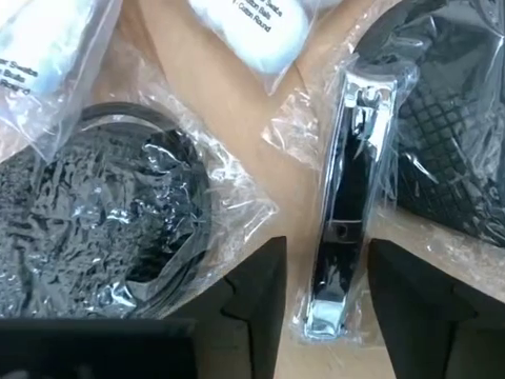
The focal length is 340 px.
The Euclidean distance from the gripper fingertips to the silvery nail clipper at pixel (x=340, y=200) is 27 mm.
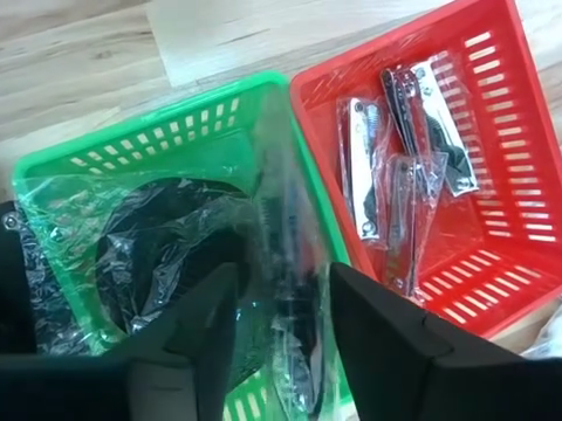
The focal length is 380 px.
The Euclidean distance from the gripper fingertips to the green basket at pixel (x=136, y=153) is 101 mm.
